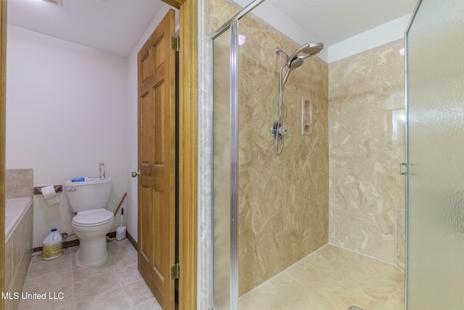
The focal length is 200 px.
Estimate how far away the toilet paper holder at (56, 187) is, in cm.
201.8
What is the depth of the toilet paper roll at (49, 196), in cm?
202.3
